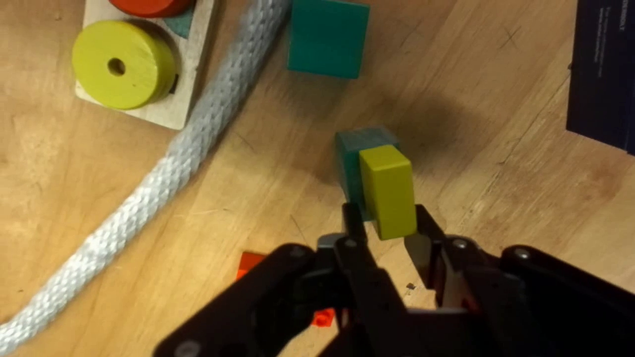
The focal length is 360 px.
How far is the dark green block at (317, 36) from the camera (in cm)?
16.1
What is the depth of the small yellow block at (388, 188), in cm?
15.7
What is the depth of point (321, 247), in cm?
13.5
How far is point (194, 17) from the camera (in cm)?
16.7
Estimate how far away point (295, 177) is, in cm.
21.2
